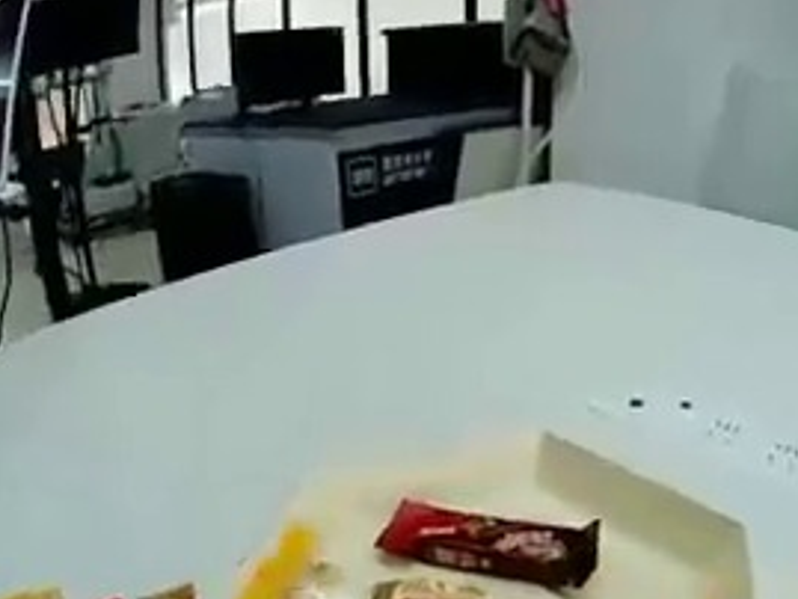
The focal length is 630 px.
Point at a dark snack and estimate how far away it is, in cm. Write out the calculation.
Location: (544, 556)
Opposite edges: (385, 531), (596, 558)
Size in pixels = √((596 - 385)² + (558 - 531)²) = 213 px
Actual size ≈ 9.3 cm
Distance = focal length · actual size / size in pixels = 630 · 9.3 / 213 = 27.5 cm
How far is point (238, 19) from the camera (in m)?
4.532
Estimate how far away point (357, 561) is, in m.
0.259
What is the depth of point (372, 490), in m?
0.286
